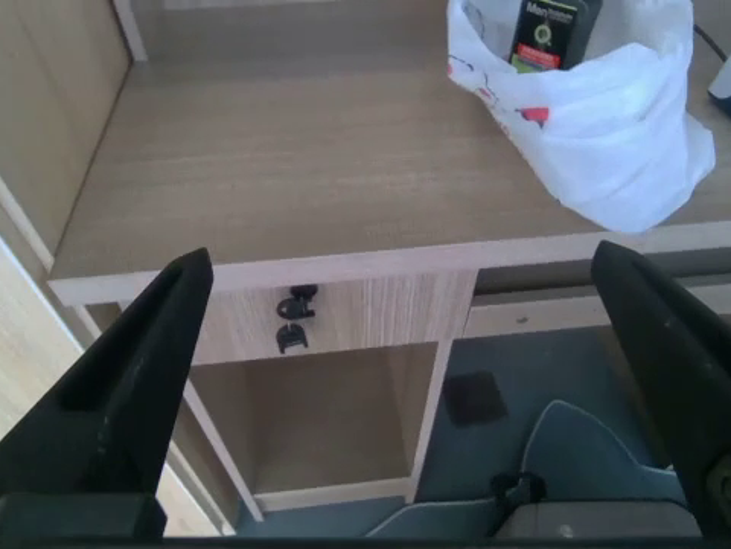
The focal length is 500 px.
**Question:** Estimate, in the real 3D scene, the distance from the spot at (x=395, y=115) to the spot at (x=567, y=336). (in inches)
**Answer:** 32.8 in

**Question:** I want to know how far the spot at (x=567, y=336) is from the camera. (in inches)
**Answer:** 44.4 in

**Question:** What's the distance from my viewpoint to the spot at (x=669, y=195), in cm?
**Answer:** 36.2 cm

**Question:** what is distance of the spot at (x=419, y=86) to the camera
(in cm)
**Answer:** 51.4 cm

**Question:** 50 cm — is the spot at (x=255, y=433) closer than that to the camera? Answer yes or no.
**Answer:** no

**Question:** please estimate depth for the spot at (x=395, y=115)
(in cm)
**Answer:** 47.7 cm

